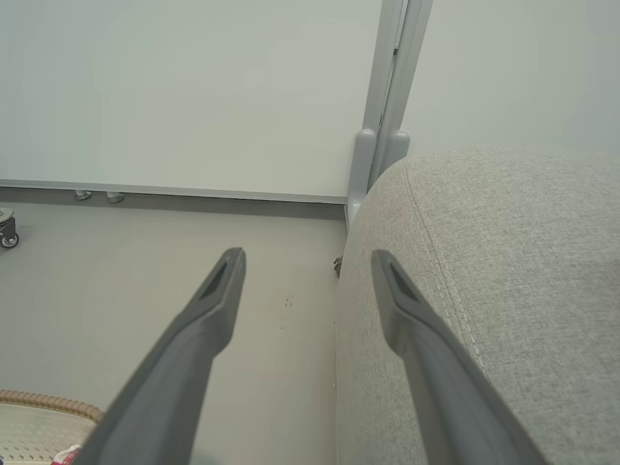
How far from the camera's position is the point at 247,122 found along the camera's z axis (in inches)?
23.68

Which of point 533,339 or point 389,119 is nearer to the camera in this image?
point 533,339

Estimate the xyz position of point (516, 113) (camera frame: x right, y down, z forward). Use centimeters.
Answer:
(38.1, -21.8, 58.9)

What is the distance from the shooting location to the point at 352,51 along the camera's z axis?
20.78 inches

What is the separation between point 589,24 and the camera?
19.49 inches

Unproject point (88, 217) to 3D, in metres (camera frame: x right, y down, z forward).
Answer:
(-0.523, -0.035, 0.715)

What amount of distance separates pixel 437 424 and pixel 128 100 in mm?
688

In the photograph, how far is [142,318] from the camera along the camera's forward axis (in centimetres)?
52.5

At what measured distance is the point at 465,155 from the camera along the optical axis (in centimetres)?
30.1

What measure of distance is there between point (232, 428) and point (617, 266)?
434 mm

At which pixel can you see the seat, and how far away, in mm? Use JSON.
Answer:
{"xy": [529, 310], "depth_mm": 166}

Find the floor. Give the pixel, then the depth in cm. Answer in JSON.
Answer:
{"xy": [77, 291], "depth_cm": 55.7}

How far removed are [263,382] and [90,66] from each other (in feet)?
2.011

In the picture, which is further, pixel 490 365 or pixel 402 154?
pixel 402 154

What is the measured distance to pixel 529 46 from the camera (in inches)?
20.44

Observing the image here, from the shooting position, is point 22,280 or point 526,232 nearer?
point 526,232

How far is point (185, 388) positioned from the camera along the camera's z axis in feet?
0.215

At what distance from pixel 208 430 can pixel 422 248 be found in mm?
374

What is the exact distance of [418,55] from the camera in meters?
0.531
